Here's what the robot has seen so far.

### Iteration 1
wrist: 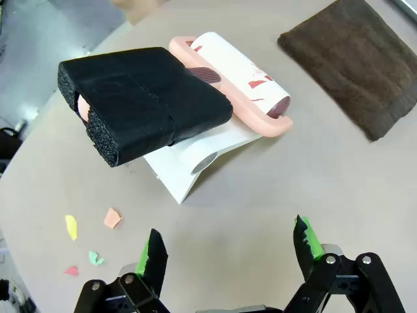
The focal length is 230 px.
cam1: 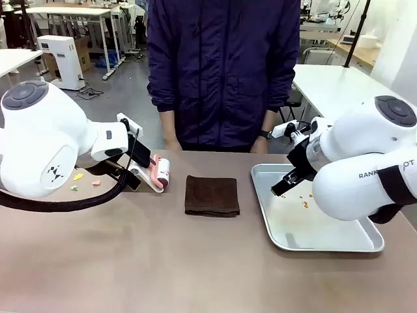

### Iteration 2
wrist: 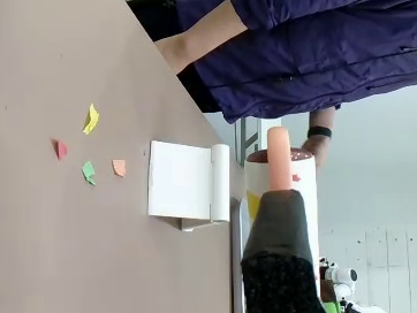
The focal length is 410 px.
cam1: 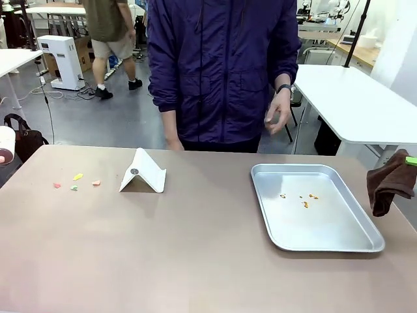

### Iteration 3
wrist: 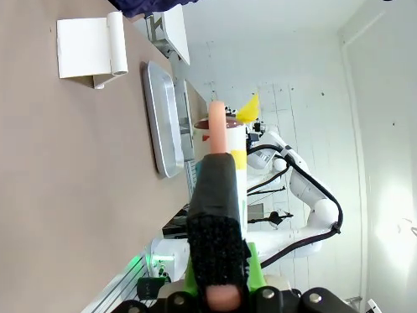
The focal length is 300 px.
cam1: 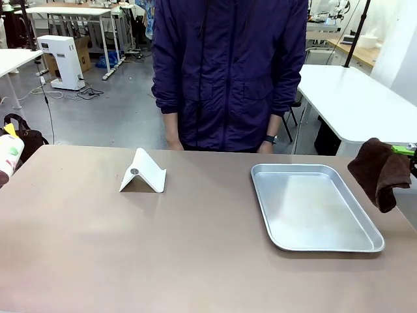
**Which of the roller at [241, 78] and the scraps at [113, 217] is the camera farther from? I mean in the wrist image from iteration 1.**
the scraps

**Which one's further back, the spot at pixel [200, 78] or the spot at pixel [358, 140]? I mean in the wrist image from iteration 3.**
the spot at pixel [200, 78]

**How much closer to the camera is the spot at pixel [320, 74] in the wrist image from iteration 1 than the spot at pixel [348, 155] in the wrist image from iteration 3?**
3780 mm

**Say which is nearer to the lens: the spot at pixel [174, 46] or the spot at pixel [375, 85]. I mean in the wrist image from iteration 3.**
the spot at pixel [174, 46]

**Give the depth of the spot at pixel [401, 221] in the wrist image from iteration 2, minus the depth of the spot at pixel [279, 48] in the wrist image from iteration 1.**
3807 mm

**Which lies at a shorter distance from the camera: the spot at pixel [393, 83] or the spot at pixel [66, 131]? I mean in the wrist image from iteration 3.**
the spot at pixel [66, 131]

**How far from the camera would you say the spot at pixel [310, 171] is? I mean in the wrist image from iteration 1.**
228 mm

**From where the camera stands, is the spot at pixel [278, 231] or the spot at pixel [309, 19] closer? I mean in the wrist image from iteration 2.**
the spot at pixel [278, 231]

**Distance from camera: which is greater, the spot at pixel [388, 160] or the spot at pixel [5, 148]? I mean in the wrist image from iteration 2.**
the spot at pixel [388, 160]

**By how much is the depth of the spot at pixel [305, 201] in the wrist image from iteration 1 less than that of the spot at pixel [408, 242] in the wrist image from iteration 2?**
3722 mm

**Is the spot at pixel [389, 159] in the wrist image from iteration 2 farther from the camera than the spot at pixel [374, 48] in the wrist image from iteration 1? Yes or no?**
yes

